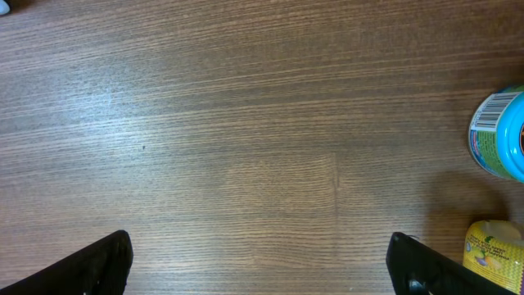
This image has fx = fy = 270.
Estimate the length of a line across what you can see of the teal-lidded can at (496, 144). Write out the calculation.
True size ~ 6.0 cm
Endpoints: (496, 93), (496, 174)
Size in pixels = 174 - 93 = 81 px
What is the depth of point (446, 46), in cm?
20.2
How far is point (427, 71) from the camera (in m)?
0.206
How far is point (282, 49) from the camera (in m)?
0.217
